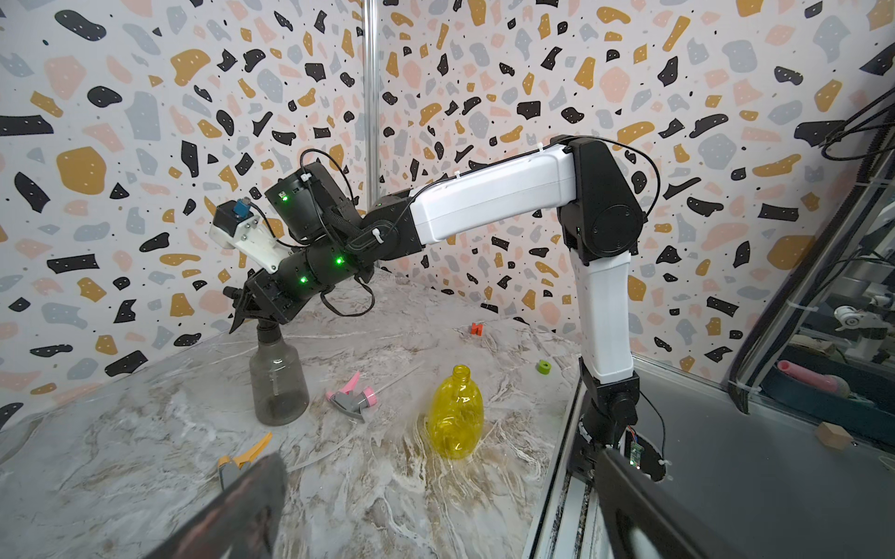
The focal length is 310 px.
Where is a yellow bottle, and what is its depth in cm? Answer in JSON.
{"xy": [456, 411], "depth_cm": 46.6}
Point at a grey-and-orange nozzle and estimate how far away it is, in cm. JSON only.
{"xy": [243, 457], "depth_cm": 44.5}
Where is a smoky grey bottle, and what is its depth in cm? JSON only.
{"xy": [280, 382], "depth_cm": 48.4}
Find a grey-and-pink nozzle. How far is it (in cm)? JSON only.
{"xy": [351, 397], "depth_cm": 55.8}
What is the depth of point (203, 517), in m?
0.064
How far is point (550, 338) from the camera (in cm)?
79.3
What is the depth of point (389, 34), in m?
0.818
